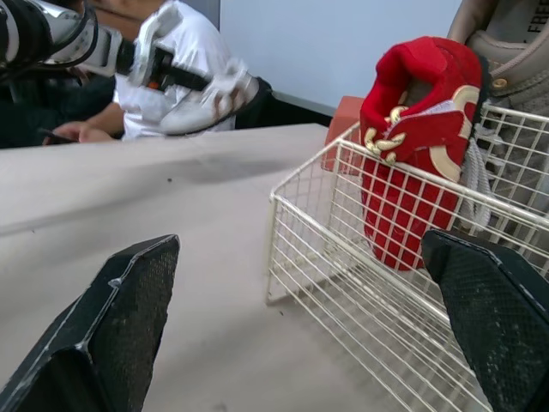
<question>For this image, determine the depth of the spot at (537, 57). Use a full sentence.</question>
<answer>The depth of the spot at (537, 57) is 0.202 m.</answer>
<question>How far does the white shirt at (190, 45) lie from the point of view of this shot? Use a full sentence.</question>
<answer>In camera coordinates, the white shirt at (190, 45) has a depth of 0.803 m.</answer>
<question>depth from camera for the spot at (105, 215)
Use a full sentence.</question>
<answer>The distance between the camera and the spot at (105, 215) comes out to 0.392 m.</answer>
